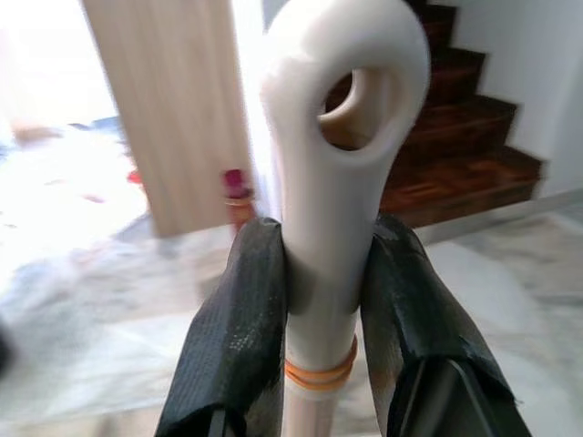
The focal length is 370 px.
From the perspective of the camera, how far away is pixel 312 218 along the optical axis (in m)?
0.07

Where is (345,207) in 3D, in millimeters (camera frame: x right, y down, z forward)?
(10, -2, 70)

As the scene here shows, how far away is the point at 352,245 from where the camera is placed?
0.252 feet

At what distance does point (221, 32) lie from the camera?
3.562 ft

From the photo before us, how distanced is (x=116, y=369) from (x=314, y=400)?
102.3cm

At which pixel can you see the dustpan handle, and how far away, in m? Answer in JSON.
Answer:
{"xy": [338, 118], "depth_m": 0.068}

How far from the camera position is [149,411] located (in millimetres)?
873

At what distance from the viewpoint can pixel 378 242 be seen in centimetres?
8.1

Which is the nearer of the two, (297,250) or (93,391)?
(297,250)

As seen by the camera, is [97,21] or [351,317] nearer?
[351,317]

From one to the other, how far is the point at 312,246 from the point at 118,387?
40.76 inches

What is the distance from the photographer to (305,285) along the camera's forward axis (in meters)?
0.08

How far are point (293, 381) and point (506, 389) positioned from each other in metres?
0.05

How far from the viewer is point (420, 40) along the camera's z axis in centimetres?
7.2

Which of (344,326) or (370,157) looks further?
(344,326)

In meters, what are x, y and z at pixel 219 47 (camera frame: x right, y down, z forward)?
(-0.218, -0.510, 1.110)

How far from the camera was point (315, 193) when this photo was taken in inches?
2.68
